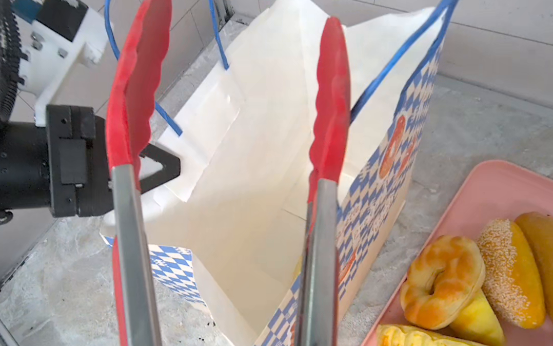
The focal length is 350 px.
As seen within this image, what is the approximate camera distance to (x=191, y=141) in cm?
31.2

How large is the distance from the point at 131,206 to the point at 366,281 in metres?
0.424

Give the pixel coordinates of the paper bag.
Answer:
(252, 197)

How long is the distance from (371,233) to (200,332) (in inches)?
10.68

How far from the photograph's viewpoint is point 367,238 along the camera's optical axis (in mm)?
340

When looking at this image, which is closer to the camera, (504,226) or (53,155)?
(53,155)

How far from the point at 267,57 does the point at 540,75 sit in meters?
0.433

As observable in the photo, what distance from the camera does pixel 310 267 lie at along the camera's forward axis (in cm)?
9.1

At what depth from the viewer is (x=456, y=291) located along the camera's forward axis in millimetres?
355

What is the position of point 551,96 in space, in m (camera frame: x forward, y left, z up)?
(0.572, -0.388, 0.098)

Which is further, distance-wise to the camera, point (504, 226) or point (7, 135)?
point (504, 226)

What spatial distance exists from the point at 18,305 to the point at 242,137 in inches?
19.18

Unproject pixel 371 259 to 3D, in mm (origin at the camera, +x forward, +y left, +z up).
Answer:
(435, -112, -102)

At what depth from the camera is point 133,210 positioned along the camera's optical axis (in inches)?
3.60

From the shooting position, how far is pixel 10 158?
19.4 cm

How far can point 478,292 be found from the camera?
0.378 meters

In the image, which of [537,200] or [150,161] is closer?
[150,161]

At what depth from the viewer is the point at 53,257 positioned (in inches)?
21.56
